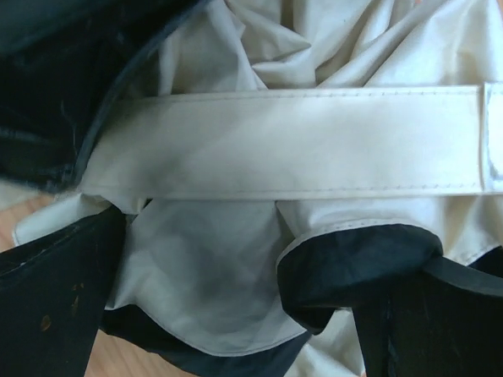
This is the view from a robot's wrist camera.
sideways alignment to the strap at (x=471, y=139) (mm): 67 to the right
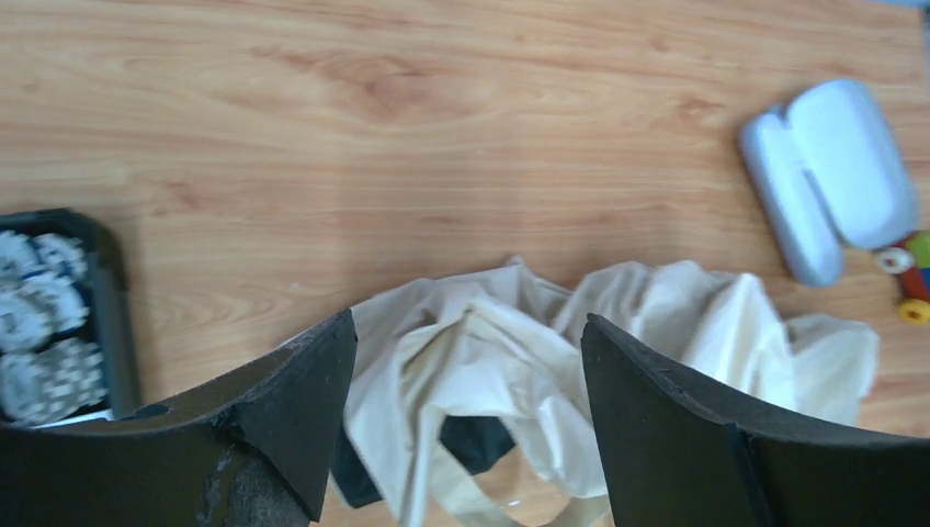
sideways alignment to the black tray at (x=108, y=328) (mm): 216 to the left
